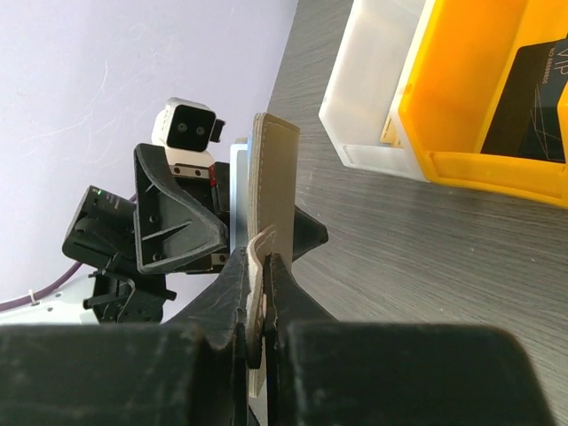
Which is the far one, the spot at (67, 180) or the spot at (256, 226)? Use a full sentence.
=> Depth comparison of the spot at (67, 180) and the spot at (256, 226): the farther is the spot at (67, 180).
Which is the far one, the spot at (325, 65) or the spot at (361, 145)? Use a full sentence.
=> Between the spot at (325, 65) and the spot at (361, 145), the object deeper in the scene is the spot at (325, 65).
Estimate the distance that separates the spot at (256, 226) and the spot at (54, 74). Use a full sentence.
=> Between the spot at (256, 226) and the spot at (54, 74), the distance is 70.0 centimetres.
What's the as-the-crow-flies distance from the spot at (325, 65) to the spot at (374, 209)? Use a full sentence.
=> The distance of the spot at (325, 65) from the spot at (374, 209) is about 27.7 centimetres.
what is distance of the spot at (54, 74) to the camera
Use a full sentence.
=> Along the camera's viewing axis, the spot at (54, 74) is 65.2 centimetres out.
Find the real distance, not the image one, between the spot at (67, 180) and the spot at (162, 280). Use a full sentence.
=> A string stretched from the spot at (67, 180) to the spot at (162, 280) would measure 42.7 centimetres.
Give me the range from the camera to the spot at (374, 209). Use a full sentence.
=> Seen from the camera, the spot at (374, 209) lies at a depth of 40.4 centimetres.
